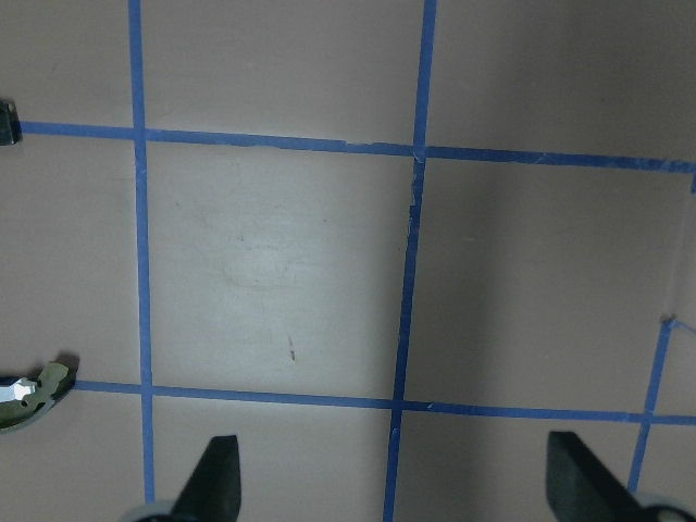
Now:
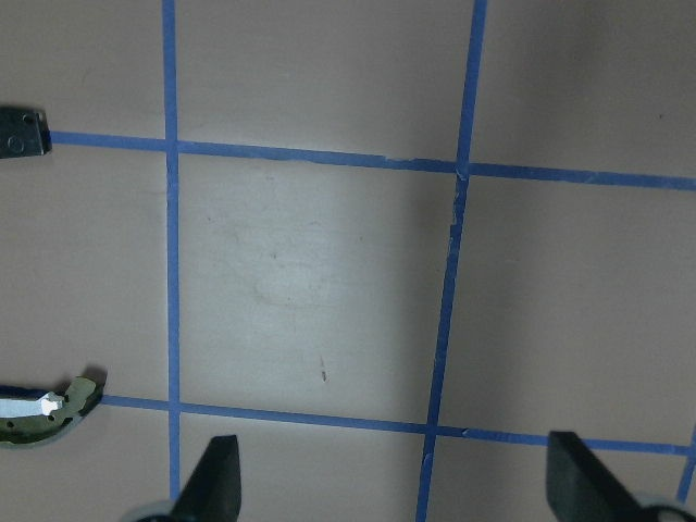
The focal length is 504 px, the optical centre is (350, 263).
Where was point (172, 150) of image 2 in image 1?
[140, 138]
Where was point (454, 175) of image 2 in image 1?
[411, 158]
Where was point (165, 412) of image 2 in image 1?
[138, 395]
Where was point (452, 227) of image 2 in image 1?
[412, 208]
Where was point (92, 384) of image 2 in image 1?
[65, 369]
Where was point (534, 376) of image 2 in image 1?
[493, 350]
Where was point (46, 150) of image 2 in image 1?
[16, 140]
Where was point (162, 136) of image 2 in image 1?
[130, 125]
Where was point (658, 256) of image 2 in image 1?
[605, 232]
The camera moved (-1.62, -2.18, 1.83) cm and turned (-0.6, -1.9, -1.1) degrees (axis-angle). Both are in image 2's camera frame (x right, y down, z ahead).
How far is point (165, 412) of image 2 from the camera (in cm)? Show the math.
In image 1: (138, 395)
Lens distortion: small
Corrected for the turn = (138, 395) rotated by (0.6, 1.9, 1.1) degrees = (156, 384)
Parallax in y = 384 − 412 = -28 px
Pixels from centre = 384 − 263 = 121 px
Depth = (focal length × move down − pixels from centre × move ahead) / parallax = (504 × (-2.18) − 121 × 1.83) / (-28) = (-1098.72 − 221.43) / (-28) = -1320.15 / (-28) = 47.1 cm
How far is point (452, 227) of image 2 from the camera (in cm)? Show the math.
In image 1: (412, 208)
Lens distortion: small
Corrected for the turn = (412, 208) rotated by (0.6, 1.9, 1.1) degrees = (430, 204)
Parallax in y = 204 − 227 = -23 px
Pixels from centre = 204 − 263 = -59 px
Depth = (focal length × move down − pixels from centre × move ahead) / parallax = (504 × (-2.18) − (-59) × 1.83) / (-23) = (-1098.72 − (-107.97)) / (-23) = -990.75 / (-23) = 43.1 cm
